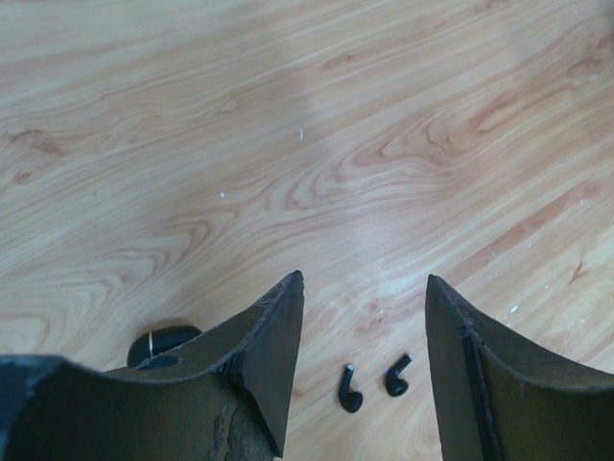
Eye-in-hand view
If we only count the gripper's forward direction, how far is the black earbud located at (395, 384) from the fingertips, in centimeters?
roughly 2.3 centimeters

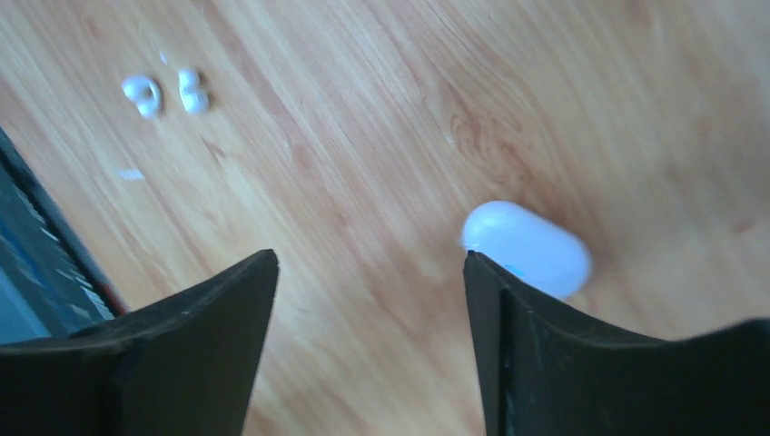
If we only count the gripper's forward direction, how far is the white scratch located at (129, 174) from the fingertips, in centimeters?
roughly 15.2 centimeters

